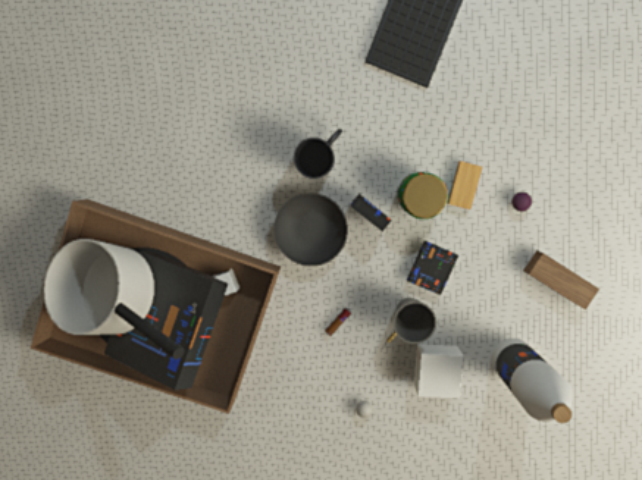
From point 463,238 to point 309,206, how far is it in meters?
0.315

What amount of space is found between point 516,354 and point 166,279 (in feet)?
2.206

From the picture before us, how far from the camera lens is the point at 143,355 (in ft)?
3.962

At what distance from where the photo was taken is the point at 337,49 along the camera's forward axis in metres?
1.256

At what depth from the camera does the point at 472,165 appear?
125.0cm

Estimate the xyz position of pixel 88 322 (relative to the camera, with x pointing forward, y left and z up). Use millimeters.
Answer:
(1247, 441, -157)

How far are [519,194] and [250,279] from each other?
555 mm

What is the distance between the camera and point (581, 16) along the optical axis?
1236 mm

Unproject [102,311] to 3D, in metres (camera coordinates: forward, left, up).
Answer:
(1.253, 0.417, -0.138)

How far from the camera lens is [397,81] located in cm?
125.9

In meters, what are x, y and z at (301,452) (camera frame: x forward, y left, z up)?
(1.349, 0.041, -0.450)

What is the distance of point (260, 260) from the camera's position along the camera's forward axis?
1.291 m

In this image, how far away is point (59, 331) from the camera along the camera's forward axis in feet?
4.365

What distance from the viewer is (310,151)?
127.5cm

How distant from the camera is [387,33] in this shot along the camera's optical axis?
4.048 feet
